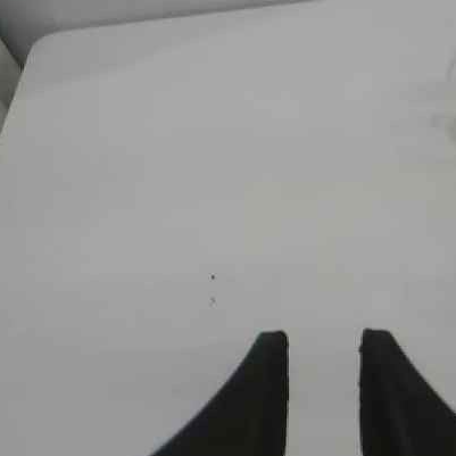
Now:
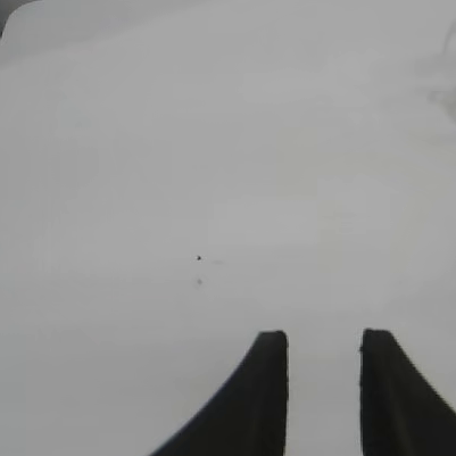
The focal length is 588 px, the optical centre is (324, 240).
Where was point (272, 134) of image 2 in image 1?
[282, 159]
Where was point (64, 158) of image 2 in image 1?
[84, 182]
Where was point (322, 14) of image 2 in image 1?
[330, 44]
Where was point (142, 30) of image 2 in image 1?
[159, 59]
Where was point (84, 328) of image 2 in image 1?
[103, 344]
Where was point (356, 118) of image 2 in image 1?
[363, 144]
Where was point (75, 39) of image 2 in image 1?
[95, 68]
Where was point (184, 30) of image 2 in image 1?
[199, 59]
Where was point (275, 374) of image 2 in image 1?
on the gripper
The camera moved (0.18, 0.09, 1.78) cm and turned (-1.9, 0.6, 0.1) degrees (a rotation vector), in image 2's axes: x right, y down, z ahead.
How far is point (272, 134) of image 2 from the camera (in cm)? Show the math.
Same point in image 1: (282, 159)
Lens distortion: small
Without the rotation = (282, 159) rotated by (1.9, -0.6, -0.1) degrees = (275, 139)
Parallax in y = 139 − 134 = 5 px, too small to triangulate
Depth by eye ≈ 46.1 cm
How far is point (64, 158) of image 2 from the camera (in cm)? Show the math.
Same point in image 1: (84, 182)
Lens distortion: small
Without the rotation = (84, 182) rotated by (1.9, -0.6, -0.1) degrees = (76, 162)
Parallax in x = 76 − 64 = 12 px
Pixels from centre = 76 − 324 = -248 px
Depth = (focal length × move right − pixels from centre × move ahead) ÷ parallax = (588 × 0.18 − (-248) × 1.78) ÷ 12 = (105.84 − (-441.44)) ÷ 12 = 547.28 ÷ 12 = 45.6 cm
